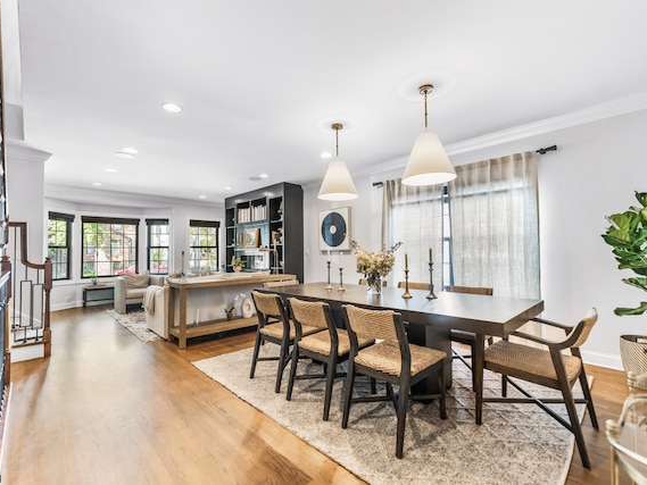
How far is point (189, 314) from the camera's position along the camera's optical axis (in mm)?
4152

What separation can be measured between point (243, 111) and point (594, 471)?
3515 mm

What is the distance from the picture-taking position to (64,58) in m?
2.11

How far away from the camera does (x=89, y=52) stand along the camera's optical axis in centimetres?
206

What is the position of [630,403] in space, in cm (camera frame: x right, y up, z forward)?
(133, -70, 133)

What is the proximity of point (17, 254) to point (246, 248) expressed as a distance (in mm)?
3432

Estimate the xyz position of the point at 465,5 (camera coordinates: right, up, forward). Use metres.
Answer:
(0.76, 1.27, 1.65)

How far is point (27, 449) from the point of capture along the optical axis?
1.86m

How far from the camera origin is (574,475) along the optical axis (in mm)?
1585

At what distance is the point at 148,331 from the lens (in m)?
4.62

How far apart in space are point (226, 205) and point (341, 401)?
5.96 meters

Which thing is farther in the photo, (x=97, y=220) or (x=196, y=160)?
(x=97, y=220)

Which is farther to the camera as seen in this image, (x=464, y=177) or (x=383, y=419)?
(x=464, y=177)

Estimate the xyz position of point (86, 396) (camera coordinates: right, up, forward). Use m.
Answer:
(-1.89, -1.24, 2.53)

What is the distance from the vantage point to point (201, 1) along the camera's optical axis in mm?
1644

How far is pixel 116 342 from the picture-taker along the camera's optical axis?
4059 mm

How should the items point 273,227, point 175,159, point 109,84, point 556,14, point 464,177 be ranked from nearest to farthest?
point 556,14
point 109,84
point 464,177
point 175,159
point 273,227

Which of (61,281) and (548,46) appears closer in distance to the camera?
(548,46)

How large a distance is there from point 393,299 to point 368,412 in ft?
2.73

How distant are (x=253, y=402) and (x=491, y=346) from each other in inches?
71.1

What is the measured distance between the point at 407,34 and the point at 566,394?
2.26 metres

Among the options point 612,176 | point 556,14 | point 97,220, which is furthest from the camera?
point 97,220

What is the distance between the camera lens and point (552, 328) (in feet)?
10.8
